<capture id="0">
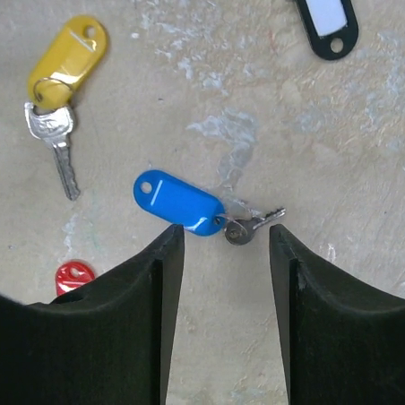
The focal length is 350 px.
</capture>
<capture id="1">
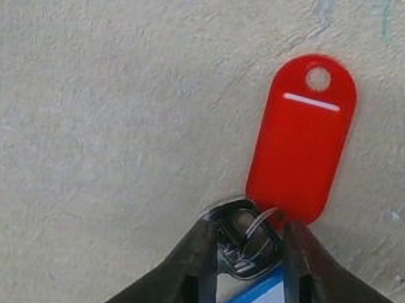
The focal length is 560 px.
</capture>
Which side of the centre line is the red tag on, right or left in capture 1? right
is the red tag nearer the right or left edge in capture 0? left
